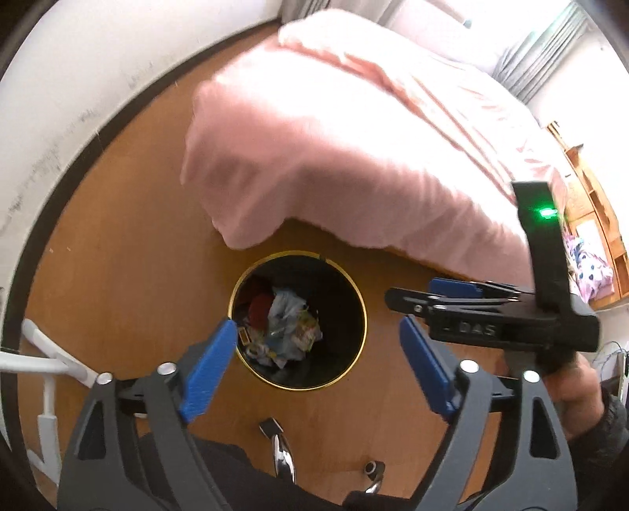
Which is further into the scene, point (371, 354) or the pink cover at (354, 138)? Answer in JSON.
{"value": "point (371, 354)"}
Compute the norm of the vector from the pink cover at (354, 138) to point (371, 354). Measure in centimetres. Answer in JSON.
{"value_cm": 58.2}
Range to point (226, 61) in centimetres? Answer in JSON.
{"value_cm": 99.9}
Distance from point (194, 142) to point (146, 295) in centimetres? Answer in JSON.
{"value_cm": 43.1}
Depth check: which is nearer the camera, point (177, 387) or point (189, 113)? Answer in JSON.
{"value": "point (177, 387)"}
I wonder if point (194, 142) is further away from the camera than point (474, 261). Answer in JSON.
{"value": false}
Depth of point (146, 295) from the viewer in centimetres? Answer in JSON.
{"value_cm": 50.8}
